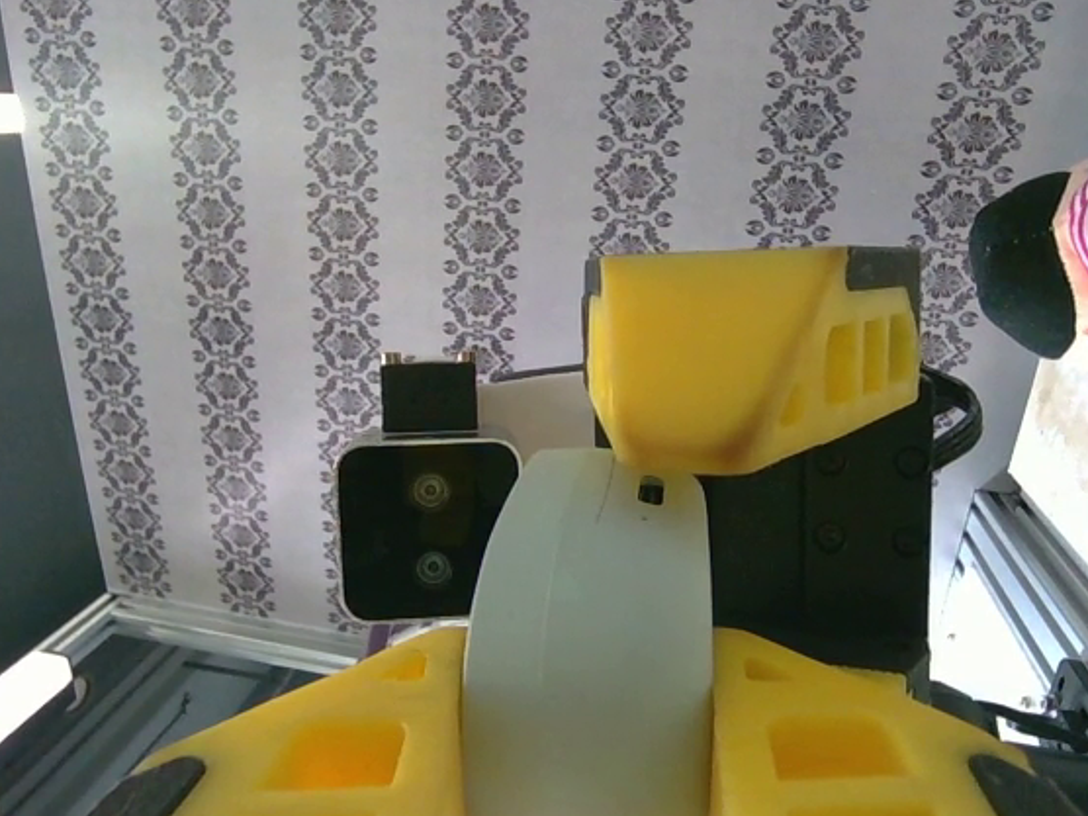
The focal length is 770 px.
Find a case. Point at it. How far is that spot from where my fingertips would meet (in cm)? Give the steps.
Where the fingertips would meet: pixel (571, 674), depth ≈ 9.3 cm
Case: pixel (586, 650), depth ≈ 8.1 cm
Forward = object depth − fingertip depth = 8.1 − 9.3 = -1.2 cm
Right of the fingertips ≈ 0.1 cm
Down from the fingertips ≈ -0.7 cm
Straight-line distance = √(forward² + right² + down²) = √((-1.2)² + 0.1² + (-0.7)²) = 1.4 cm
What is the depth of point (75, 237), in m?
0.766
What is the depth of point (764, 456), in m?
0.091
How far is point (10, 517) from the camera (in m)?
2.370
